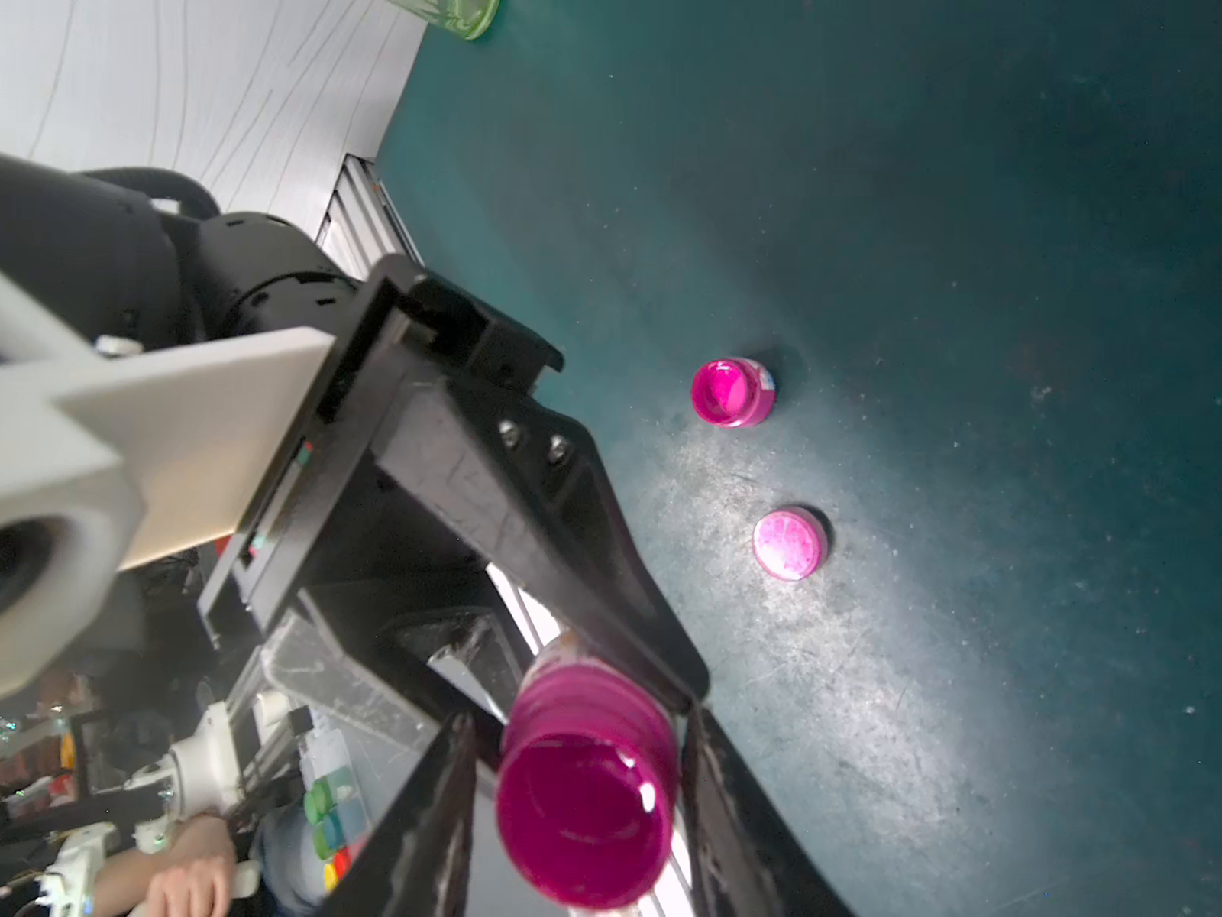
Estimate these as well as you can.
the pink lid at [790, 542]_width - 3 centimetres
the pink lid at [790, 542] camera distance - 26 centimetres
